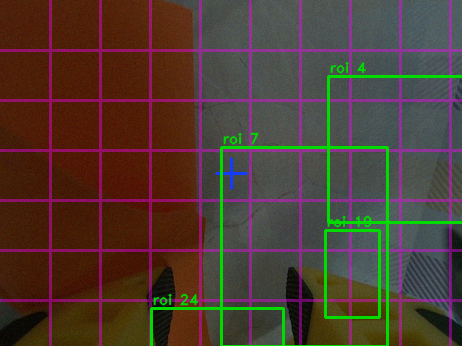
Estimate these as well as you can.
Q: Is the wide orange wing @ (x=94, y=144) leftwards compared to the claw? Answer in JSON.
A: {"value": true}
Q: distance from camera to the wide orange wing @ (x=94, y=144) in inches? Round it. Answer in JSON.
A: {"value_in": 3}
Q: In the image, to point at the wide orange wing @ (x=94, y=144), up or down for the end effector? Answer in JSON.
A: {"value": "up"}
